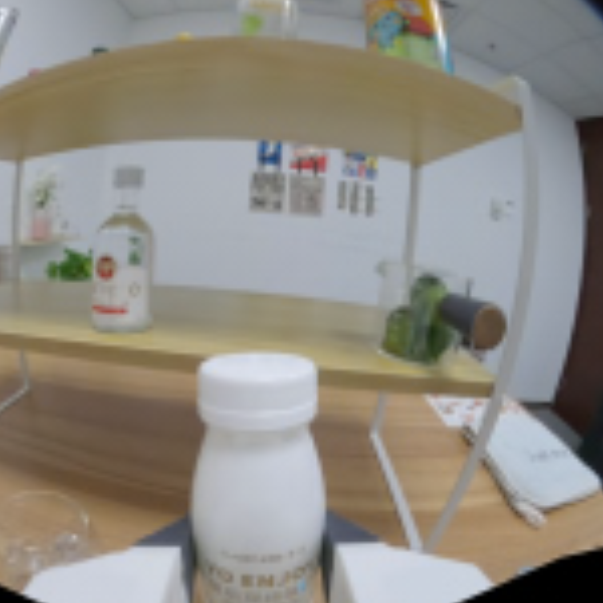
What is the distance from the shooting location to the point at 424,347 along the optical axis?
0.192 m

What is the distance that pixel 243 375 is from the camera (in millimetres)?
88

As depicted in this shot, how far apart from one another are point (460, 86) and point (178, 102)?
0.188 meters

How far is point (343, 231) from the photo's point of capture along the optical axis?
2.000 meters

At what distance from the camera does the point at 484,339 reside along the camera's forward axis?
0.451 ft

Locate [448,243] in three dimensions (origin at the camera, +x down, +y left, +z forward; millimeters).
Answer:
(-381, -924, 2050)

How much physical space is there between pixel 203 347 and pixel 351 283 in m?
1.916

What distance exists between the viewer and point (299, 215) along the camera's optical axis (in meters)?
1.966

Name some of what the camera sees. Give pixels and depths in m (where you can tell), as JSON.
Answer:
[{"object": "two-level wooden shelf", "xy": [223, 102], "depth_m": 0.220}, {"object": "pale bottle", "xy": [267, 2]}, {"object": "red label", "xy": [106, 267], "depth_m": 0.172}, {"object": "clear glass cup", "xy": [46, 532]}, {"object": "white plastic bottle", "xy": [259, 496], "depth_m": 0.085}, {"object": "colourful can", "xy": [404, 22]}]

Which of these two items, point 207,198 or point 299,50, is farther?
point 207,198

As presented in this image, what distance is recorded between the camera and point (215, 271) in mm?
1995

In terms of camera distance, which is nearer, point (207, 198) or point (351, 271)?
point (207, 198)

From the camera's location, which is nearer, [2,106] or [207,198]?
[2,106]

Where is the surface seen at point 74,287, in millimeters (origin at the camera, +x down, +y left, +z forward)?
(-21, 230, 307)

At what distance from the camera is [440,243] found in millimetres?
2045

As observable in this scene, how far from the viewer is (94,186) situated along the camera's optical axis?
5.768 ft

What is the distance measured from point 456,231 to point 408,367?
6.973ft

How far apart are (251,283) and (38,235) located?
119.3 cm
